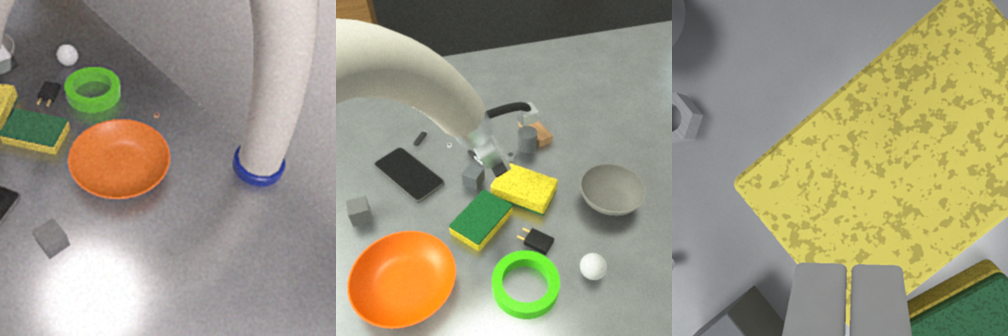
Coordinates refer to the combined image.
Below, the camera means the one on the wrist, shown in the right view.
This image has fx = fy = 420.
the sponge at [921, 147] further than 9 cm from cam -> yes
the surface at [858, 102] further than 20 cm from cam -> no
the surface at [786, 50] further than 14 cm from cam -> yes
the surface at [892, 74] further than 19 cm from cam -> no
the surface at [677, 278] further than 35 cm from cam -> no
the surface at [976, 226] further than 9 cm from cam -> yes
